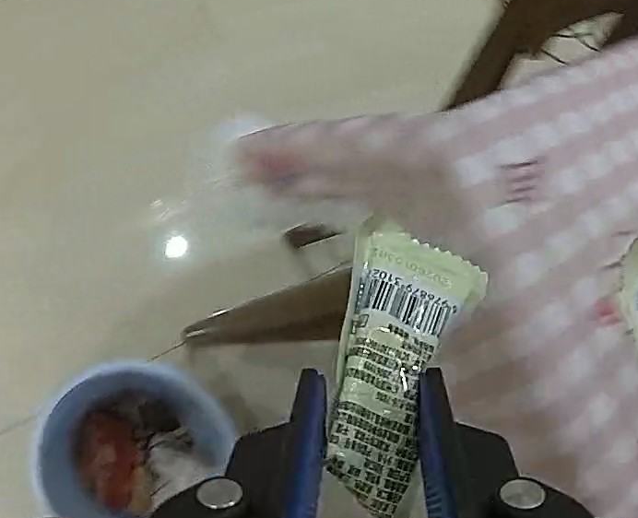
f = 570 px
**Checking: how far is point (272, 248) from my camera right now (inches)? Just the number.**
38.2

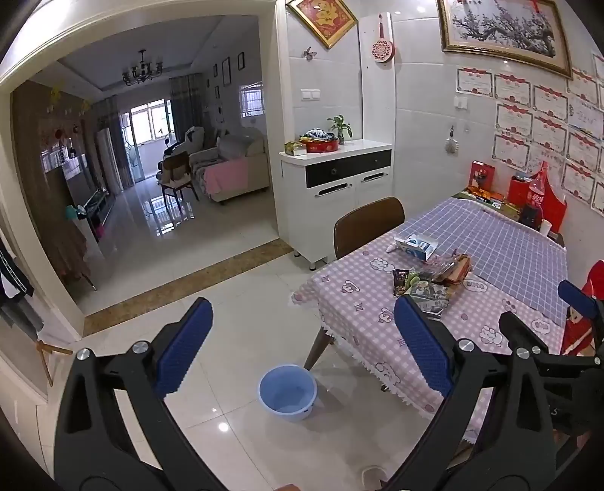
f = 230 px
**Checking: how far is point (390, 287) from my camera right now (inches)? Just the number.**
25.2

